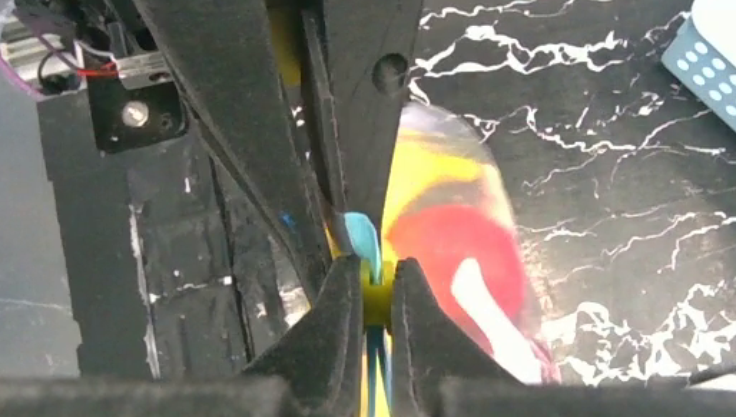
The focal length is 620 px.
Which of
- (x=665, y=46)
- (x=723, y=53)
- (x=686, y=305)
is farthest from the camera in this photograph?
(x=665, y=46)

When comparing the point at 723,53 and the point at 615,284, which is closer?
the point at 723,53

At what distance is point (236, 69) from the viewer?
4.50 inches

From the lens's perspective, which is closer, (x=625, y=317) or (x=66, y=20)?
(x=66, y=20)

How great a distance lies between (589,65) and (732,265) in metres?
0.17

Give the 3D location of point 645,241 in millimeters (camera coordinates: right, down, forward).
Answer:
(190, 22, 420)

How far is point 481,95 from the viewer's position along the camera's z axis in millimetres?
447

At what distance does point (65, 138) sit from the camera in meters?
0.47

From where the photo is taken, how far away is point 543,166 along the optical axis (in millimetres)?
435

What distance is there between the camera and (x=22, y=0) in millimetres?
360

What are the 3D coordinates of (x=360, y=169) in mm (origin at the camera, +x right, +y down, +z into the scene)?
(-2, -9, 138)

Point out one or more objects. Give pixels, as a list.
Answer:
- red apple [451,240]

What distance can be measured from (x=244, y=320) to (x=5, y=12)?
31.5 cm

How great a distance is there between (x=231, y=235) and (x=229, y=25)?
14.20 inches

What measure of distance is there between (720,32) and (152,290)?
1.334 ft

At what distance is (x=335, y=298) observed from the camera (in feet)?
0.37

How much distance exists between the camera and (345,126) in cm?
13.0

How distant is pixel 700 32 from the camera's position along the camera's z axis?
35.3 cm
